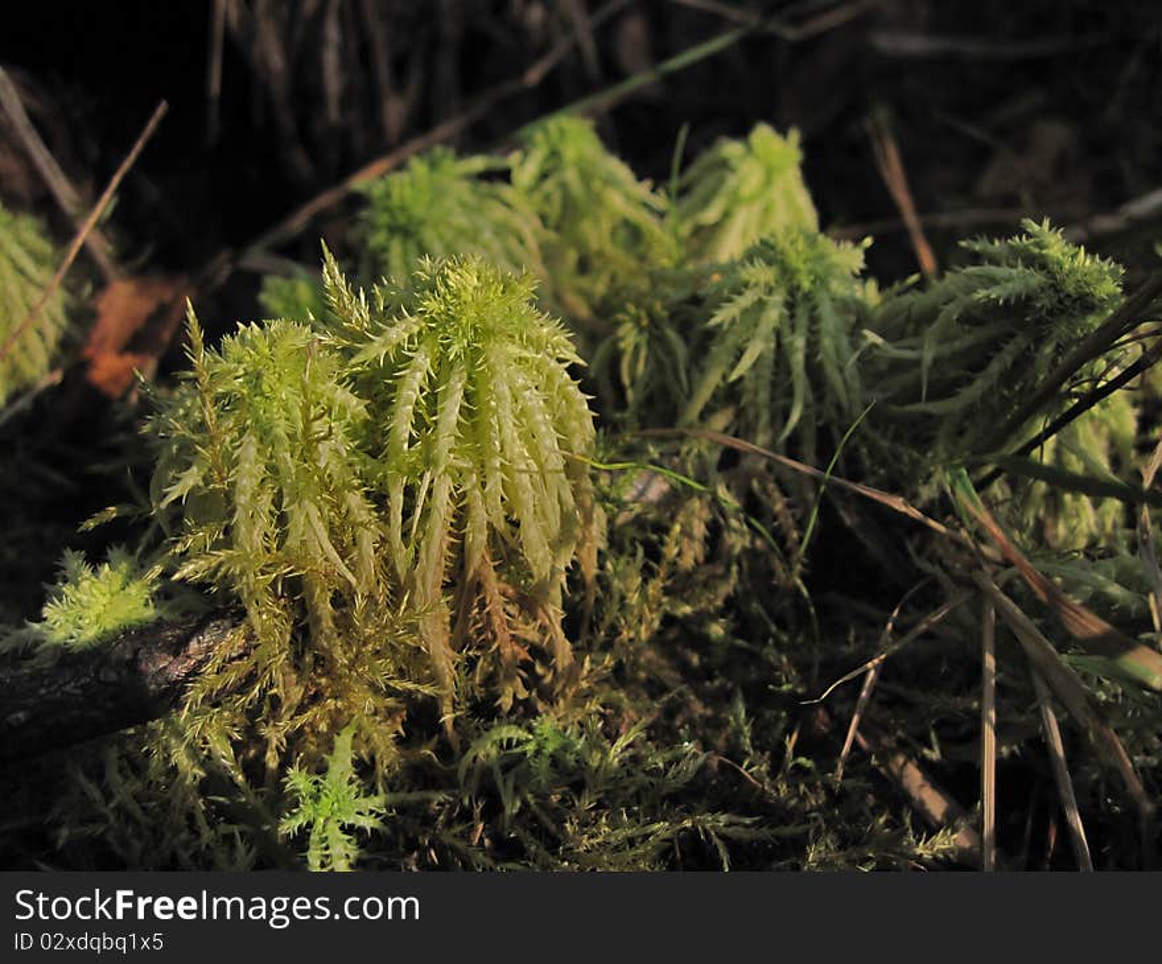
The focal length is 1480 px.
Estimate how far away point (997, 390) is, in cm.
19.8
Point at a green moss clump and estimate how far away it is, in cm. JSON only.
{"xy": [478, 461], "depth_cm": 17.9}
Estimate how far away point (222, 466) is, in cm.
17.5
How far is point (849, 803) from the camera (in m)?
0.187
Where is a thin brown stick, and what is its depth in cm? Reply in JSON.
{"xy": [814, 473], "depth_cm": 18.4}
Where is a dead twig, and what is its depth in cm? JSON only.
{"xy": [989, 736], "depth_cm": 18.3}
